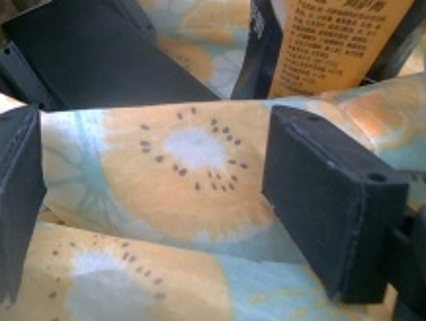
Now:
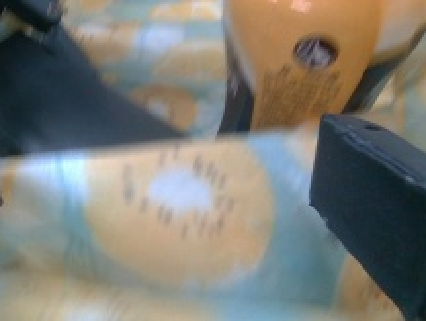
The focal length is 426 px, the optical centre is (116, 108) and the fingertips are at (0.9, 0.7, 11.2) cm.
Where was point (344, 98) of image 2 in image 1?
[390, 29]
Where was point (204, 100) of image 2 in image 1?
[220, 53]
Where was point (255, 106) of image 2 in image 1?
[282, 44]
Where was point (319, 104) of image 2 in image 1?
[359, 38]
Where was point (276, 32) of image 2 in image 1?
out of view
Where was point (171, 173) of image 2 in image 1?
[188, 127]
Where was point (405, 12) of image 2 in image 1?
out of view
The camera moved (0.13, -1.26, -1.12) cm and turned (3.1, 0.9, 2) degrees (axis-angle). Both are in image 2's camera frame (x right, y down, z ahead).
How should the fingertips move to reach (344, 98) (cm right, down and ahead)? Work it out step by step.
Match in image 1: (390, 29)
Lens distortion: small
With the camera's turn undone = (390, 29) rotated by (-3.1, -0.9, -2) degrees = (376, 44)
Parallax in y = 44 - 98 = -54 px
Pixels from centre = 44 - 108 = -64 px
Depth = (focal length * move down - pixels from centre * move ahead) / parallax = (426 * (-1.26) - (-64) * (-1.12)) / (-54) = (-536.76 - 71.68) / (-54) = -608.44 / (-54) = 11.3 cm
Right of the camera = (x - centre x) * depth / focal length = (344 - 116) * 11.3 / 426 = 6.0 cm
Down from the camera = (y - centre y) * depth / focal length = (98 - 108) * 11.3 / 426 = -0.3 cm
From the fingertips = (right, down, depth) - fingertips = (6.0, -0.3, 11.3) - (0.9, 0.7, 11.2) = (5.1, -1.0, 0.1) cm
Would the fingertips close on that exact spot? no
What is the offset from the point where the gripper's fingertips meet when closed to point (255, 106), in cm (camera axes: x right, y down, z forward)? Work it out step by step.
Match in image 1: (282, 44)
Lens distortion: small
With the camera's turn undone = (282, 44) rotated by (-3.1, -0.9, -2) degrees = (271, 62)
Parallax in y = 62 - 106 = -44 px
Pixels from centre = 62 - 108 = -46 px
Depth = (focal length * move down - pixels from centre * move ahead) / parallax = (426 * (-1.26) - (-46) * (-1.12)) / (-44) = (-536.76 - 51.52) / (-44) = -588.28 / (-44) = 13.4 cm
Right of the camera = (x - centre x) * depth / focal length = (255 - 116) * 13.4 / 426 = 4.4 cm
Down from the camera = (y - centre y) * depth / focal length = (106 - 108) * 13.4 / 426 = -0.1 cm
From the fingertips = (right, down, depth) - fingertips = (4.4, -0.1, 13.4) - (0.9, 0.7, 11.2) = (3.5, -0.8, 2.2) cm
Would the fingertips close on that exact spot? no
